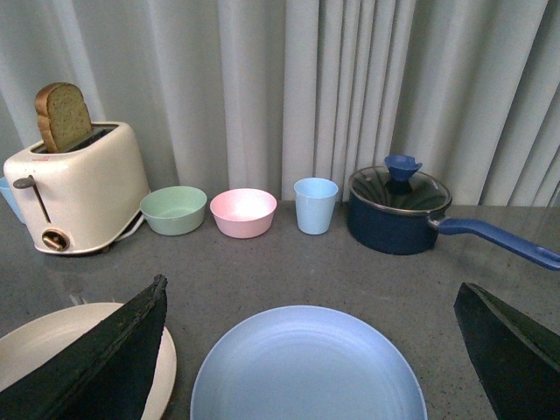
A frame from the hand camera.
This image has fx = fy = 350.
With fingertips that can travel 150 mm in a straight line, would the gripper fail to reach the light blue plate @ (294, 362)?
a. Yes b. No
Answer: a. Yes
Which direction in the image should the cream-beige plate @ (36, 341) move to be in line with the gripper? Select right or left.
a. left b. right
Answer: b. right
